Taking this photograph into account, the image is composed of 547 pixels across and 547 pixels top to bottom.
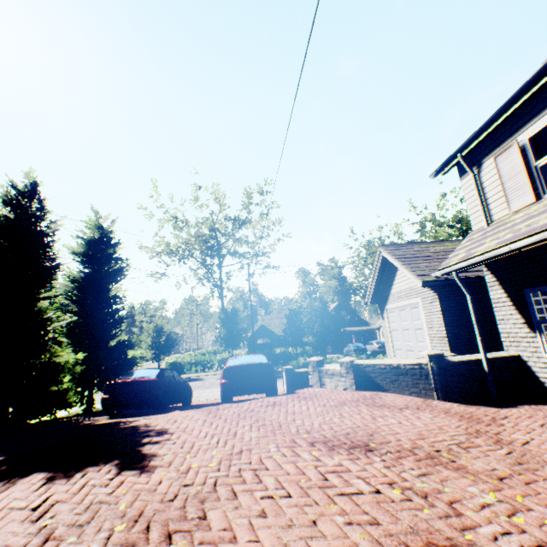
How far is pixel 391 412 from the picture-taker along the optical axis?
19.3 ft

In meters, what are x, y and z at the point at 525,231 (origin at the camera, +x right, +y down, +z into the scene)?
(5.11, -0.86, 5.55)

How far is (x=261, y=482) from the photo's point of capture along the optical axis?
3480 mm

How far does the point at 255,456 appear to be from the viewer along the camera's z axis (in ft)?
13.7

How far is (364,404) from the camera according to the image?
6.46 metres

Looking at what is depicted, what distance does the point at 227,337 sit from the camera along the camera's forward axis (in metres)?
29.3

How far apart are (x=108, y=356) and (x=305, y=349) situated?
795 inches

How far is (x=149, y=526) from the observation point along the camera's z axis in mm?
2793

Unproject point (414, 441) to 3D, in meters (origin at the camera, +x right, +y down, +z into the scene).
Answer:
(2.31, 2.74, 4.47)

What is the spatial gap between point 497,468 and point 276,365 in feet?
96.5

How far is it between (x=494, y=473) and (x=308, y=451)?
241 cm

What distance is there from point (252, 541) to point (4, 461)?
546cm

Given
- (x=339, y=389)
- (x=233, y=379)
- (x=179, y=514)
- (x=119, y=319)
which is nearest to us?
(x=179, y=514)

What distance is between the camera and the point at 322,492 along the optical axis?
126 inches

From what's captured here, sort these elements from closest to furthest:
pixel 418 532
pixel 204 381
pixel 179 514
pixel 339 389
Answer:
1. pixel 418 532
2. pixel 179 514
3. pixel 339 389
4. pixel 204 381

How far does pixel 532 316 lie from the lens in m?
6.57

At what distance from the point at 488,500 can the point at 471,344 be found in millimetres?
8361

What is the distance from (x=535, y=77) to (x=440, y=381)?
23.1ft

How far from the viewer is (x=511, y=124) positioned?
6.78 meters

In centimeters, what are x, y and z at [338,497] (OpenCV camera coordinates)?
(74, 255, 312)

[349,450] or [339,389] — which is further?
[339,389]

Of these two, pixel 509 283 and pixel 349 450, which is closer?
pixel 349 450

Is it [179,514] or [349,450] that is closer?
[179,514]
